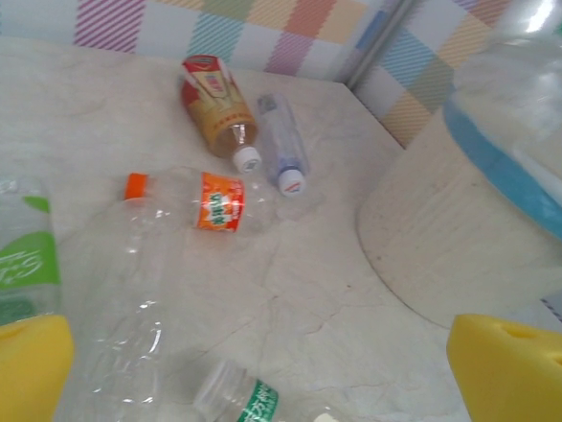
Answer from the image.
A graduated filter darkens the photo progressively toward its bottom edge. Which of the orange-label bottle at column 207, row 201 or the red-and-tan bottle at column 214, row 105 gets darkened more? The orange-label bottle.
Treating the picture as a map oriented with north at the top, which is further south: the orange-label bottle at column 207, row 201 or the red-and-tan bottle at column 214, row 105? The orange-label bottle.
